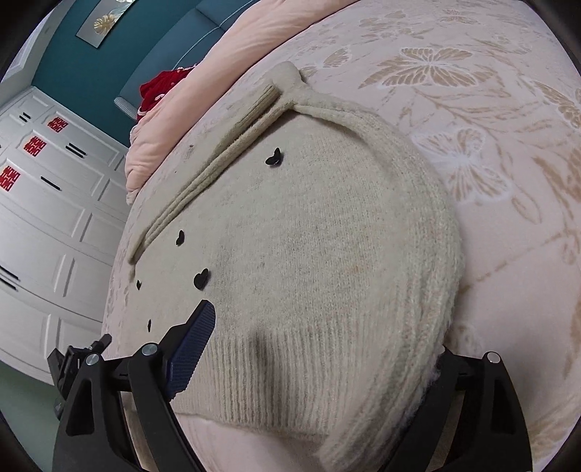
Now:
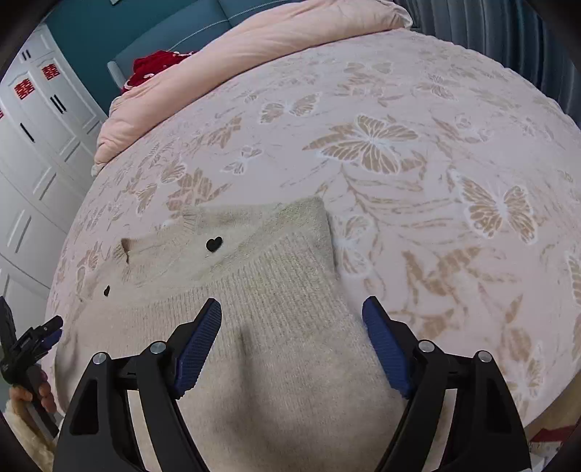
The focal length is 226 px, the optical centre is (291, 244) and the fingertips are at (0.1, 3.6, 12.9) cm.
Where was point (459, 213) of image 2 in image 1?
[554, 113]
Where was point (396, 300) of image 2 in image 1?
[554, 218]
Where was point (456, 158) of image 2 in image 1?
[519, 67]
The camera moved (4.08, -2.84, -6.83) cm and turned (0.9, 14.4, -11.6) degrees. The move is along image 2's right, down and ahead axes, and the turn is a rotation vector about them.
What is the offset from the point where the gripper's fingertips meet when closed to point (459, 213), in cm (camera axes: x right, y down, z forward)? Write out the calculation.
Same point in image 1: (554, 113)
Lens distortion: too large to triangulate
Depth ~ 16.7 cm
Right of the camera ~ 15.8 cm
Down from the camera ~ -2.9 cm
From the fingertips = (right, down, depth) - fingertips = (15.8, -2.9, 16.7) - (0.1, 3.6, 12.9) = (15.7, -6.5, 3.8) cm
Would the fingertips close on that exact spot? no
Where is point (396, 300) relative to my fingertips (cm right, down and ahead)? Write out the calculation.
Same point in image 1: (554, 218)
Lens distortion: too large to triangulate
Depth ~ 15.2 cm
Right of the camera ~ 7.8 cm
Down from the camera ~ 4.2 cm
From the fingertips = (right, down, depth) - fingertips = (7.8, 4.2, 15.2) - (0.1, 3.6, 12.9) = (7.7, 0.6, 2.3) cm
Would the fingertips close on that exact spot? no
